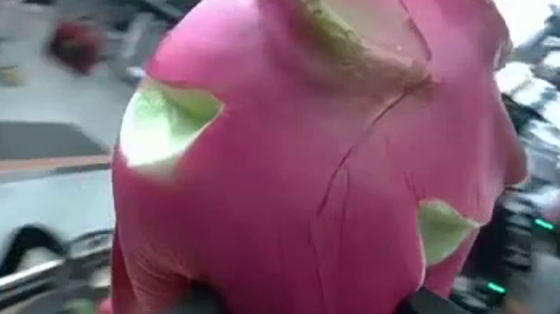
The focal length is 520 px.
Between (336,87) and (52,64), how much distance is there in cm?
539.4

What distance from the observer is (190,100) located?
0.316 feet

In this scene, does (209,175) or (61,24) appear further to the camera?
(61,24)

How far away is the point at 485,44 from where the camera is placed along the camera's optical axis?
10.3 cm

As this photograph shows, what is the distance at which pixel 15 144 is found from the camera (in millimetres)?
3020

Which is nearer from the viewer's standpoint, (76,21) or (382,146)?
(382,146)

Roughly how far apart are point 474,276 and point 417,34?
366 mm

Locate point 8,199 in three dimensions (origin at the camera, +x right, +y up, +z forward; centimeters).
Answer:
(-130.9, -20.4, 244.9)

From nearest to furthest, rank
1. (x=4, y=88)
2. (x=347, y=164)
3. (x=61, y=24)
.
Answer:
(x=347, y=164) < (x=4, y=88) < (x=61, y=24)

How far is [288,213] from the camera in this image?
0.281 feet

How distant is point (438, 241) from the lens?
99 millimetres

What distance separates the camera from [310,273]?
0.09 meters

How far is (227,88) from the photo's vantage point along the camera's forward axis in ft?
0.30

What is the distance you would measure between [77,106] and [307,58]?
4.50 metres

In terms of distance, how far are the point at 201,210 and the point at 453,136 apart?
0.05m

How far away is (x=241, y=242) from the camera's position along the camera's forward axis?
0.285 ft

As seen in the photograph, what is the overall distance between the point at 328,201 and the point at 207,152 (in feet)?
0.07

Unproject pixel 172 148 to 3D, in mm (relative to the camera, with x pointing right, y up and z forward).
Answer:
(-20, 2, 94)

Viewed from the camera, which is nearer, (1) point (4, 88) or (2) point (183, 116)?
(2) point (183, 116)

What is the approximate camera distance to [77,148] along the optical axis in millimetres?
3494

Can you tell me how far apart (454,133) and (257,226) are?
4.0 cm

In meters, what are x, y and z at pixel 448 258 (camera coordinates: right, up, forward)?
(0.034, -0.021, 0.104)

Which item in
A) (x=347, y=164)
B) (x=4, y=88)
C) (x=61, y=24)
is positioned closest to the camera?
(x=347, y=164)
